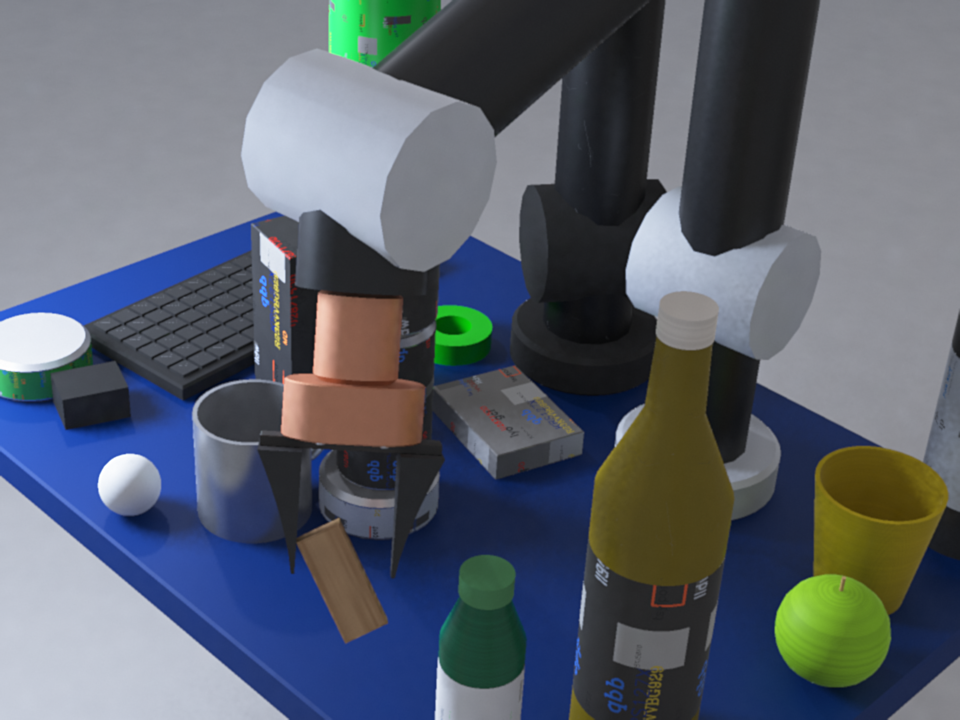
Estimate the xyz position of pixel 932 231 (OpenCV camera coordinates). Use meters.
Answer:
(0.825, -0.234, 2.926)

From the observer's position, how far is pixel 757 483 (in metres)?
1.145

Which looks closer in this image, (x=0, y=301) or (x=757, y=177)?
(x=757, y=177)

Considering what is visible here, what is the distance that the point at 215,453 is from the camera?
1.075m

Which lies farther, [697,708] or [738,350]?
[738,350]

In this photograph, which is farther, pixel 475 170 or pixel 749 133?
pixel 749 133

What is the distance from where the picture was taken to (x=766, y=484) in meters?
1.156

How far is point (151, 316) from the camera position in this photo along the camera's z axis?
52.22 inches

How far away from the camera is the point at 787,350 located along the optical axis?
254.3 centimetres

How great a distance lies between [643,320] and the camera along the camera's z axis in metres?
1.325

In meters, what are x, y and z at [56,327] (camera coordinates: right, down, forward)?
(-0.335, -0.026, 1.270)

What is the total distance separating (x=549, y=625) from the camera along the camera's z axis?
1.051 m

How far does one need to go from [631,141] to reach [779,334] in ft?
0.662

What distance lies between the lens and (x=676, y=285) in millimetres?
1081

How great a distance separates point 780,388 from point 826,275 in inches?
15.49

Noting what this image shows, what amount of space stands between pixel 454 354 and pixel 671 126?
2.062 metres

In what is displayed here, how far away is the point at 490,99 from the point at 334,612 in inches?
11.34
